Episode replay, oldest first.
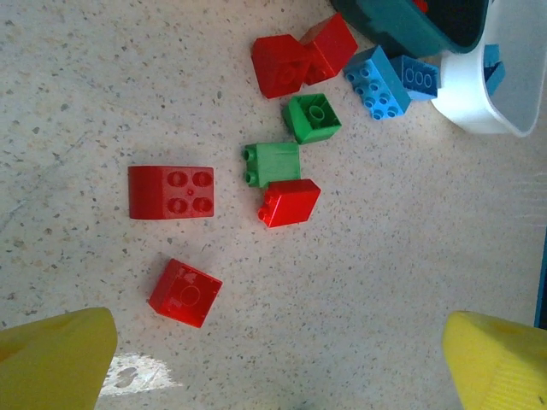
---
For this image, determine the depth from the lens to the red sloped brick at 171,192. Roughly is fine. approximately 8 inches
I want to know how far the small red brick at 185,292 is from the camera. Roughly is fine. approximately 8 inches
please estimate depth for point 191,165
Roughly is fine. approximately 9 inches
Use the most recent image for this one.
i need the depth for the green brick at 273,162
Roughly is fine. approximately 10 inches
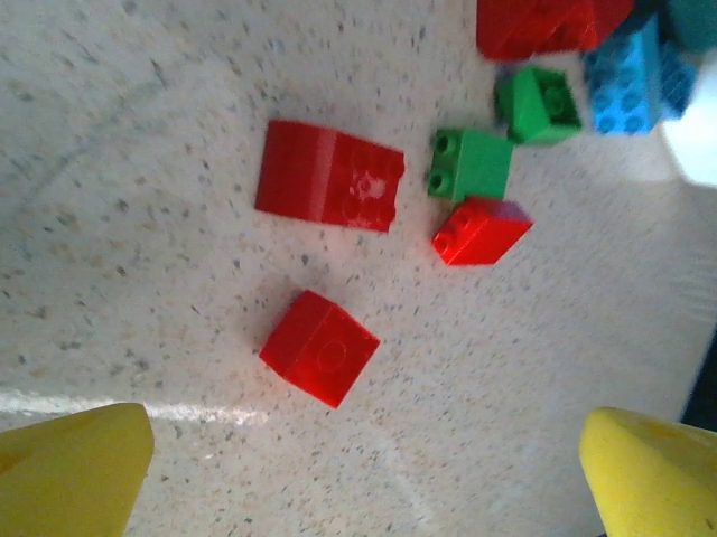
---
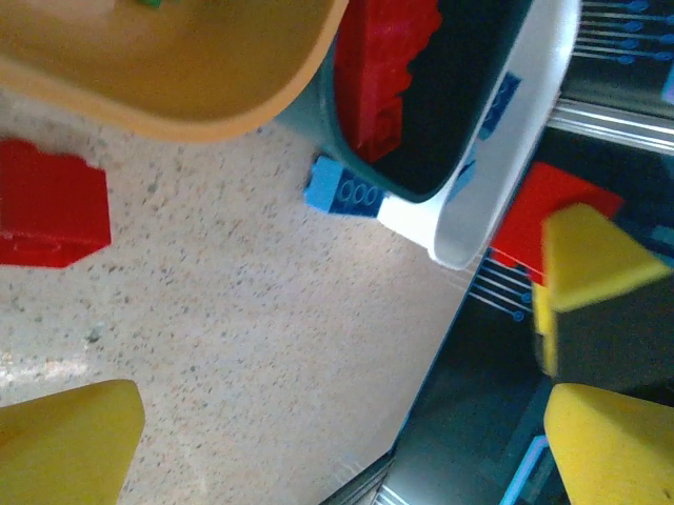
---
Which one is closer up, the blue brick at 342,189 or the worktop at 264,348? the blue brick
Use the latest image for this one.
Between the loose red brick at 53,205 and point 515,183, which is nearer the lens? the loose red brick at 53,205
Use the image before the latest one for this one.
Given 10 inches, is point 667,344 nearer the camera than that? no
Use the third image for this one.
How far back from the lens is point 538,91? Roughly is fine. approximately 16 inches
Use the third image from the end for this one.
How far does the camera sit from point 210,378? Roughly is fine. approximately 9 inches
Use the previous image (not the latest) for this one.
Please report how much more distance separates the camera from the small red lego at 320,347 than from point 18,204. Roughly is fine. approximately 2 inches
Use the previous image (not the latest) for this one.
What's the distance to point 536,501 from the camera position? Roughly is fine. approximately 15 inches
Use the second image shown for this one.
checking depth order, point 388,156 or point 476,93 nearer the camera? point 388,156
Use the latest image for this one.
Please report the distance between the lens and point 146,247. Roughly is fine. approximately 7 inches
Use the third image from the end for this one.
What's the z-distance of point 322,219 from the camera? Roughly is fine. approximately 12 inches
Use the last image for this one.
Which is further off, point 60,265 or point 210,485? point 210,485
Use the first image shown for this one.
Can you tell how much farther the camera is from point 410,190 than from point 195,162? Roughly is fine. approximately 6 inches
